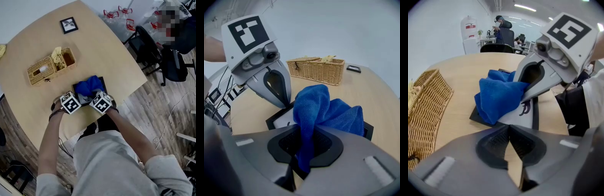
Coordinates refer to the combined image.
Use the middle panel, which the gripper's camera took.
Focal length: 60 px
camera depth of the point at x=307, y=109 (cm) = 9
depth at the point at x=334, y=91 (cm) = 19
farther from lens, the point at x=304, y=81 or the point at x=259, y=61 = point at x=304, y=81
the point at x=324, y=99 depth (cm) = 10
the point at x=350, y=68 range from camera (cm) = 34
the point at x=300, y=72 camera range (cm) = 30
